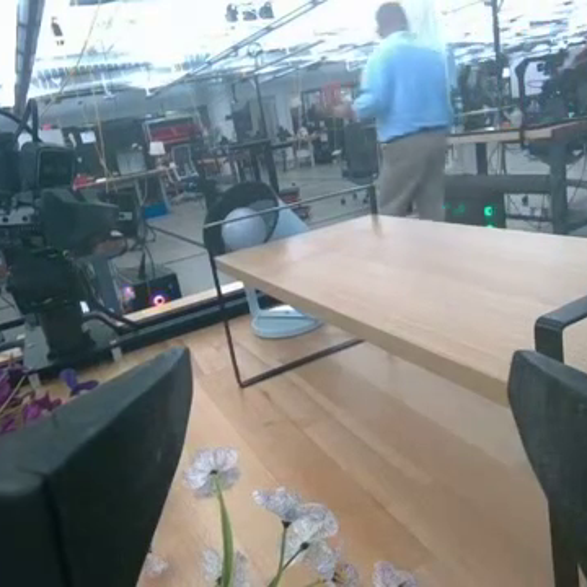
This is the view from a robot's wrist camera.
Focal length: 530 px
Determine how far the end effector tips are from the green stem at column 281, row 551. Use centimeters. Approx. 26.2 centimetres
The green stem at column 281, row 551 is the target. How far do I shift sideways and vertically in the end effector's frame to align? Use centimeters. Left: 2.2 centimetres, down: 21.1 centimetres
